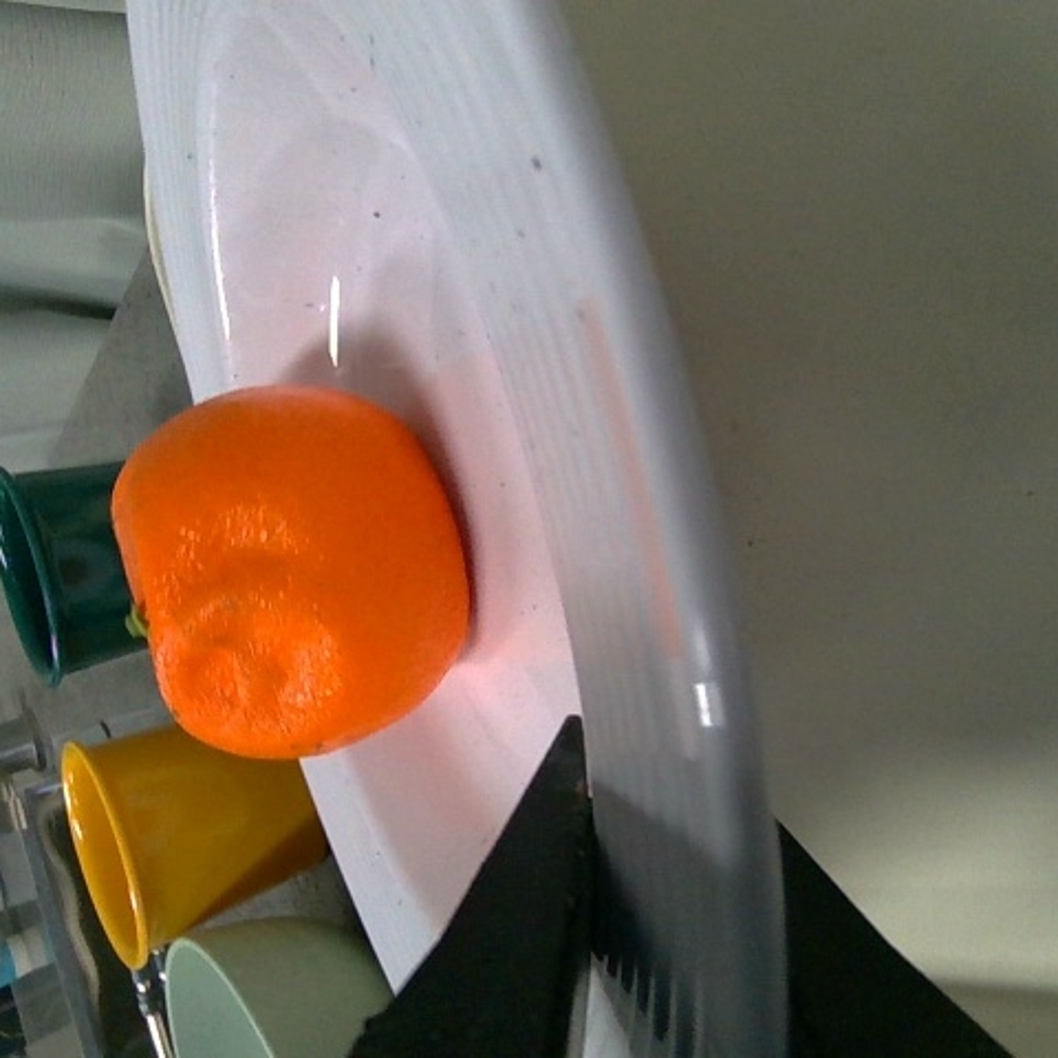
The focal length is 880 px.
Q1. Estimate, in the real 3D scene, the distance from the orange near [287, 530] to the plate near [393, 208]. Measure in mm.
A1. ~58 mm

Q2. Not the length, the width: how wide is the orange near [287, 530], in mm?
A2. ~55 mm

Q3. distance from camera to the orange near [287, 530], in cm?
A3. ~13.5 cm

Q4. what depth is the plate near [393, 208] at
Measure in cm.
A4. ~14.8 cm

